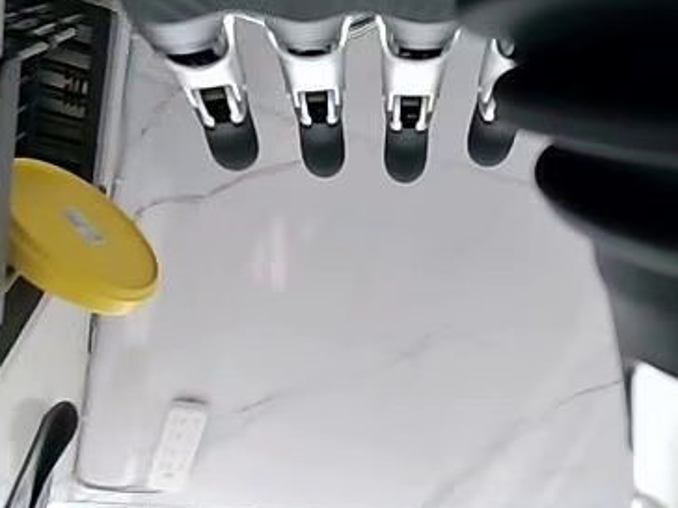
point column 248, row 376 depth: 106.6 centimetres
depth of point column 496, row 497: 131.8 centimetres
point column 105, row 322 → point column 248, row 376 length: 25.3 centimetres
